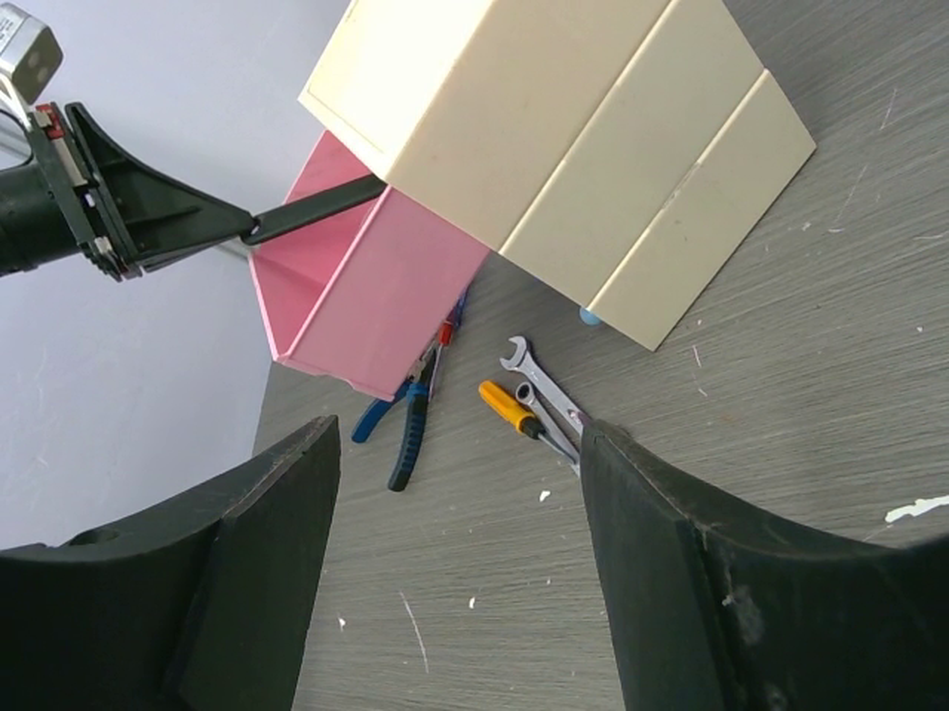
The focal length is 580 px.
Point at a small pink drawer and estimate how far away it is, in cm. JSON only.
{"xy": [358, 288], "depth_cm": 29.6}
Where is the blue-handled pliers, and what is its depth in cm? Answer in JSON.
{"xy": [371, 418], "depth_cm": 65.2}
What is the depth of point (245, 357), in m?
0.99
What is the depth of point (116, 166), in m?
0.35
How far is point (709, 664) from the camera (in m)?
0.07
